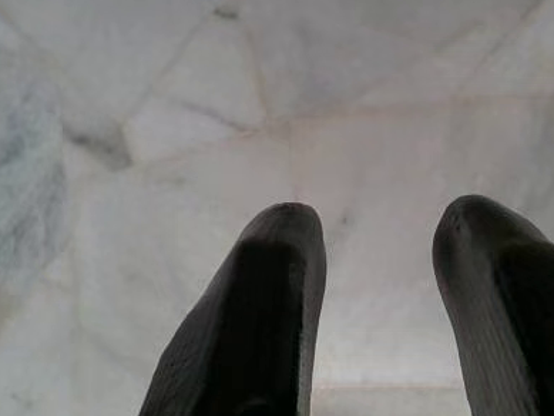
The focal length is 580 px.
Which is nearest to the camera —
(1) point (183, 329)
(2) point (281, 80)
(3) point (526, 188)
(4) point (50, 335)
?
(1) point (183, 329)

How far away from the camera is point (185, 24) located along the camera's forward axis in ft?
2.608

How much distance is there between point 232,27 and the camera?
76.6 centimetres

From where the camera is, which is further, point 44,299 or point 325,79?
point 44,299

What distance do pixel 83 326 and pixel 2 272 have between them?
15.1cm

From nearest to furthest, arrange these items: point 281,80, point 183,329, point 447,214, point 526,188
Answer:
point 183,329, point 447,214, point 526,188, point 281,80

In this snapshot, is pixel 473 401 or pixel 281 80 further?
pixel 281 80

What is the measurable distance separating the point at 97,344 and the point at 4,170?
0.286m

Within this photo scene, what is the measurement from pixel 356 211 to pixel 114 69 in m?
0.401

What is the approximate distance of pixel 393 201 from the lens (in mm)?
679

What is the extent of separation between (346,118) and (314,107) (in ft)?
0.147

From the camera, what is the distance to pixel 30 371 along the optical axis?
87.2cm

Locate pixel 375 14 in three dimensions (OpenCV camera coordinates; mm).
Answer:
(119, -235, 690)

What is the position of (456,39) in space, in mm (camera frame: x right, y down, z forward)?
(209, -198, 655)

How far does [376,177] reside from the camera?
2.251 feet

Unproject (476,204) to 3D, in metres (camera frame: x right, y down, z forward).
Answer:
(0.033, -0.001, 0.093)

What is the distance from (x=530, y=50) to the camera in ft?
2.060

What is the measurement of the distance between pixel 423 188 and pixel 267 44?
0.273 metres

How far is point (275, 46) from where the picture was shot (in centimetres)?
73.9

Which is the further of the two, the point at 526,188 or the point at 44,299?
the point at 44,299

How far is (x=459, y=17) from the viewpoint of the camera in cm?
65.4

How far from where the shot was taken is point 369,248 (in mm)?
690

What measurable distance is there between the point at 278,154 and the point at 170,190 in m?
0.161
